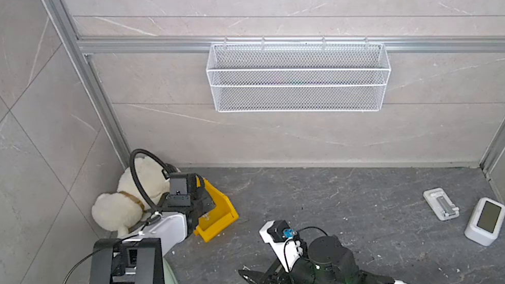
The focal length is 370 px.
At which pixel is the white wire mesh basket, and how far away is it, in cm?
(246, 81), 90.5 cm
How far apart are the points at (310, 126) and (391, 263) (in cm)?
47.9
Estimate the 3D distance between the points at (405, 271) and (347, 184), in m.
0.334
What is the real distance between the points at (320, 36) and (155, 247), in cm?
66.8
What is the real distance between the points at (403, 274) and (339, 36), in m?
0.635
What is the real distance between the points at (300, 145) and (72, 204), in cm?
66.8
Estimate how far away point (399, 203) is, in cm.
114.1
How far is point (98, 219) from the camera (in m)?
1.016
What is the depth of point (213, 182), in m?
1.194
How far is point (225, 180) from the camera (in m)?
1.201
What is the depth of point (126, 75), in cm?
101.7
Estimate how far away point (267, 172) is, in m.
1.221
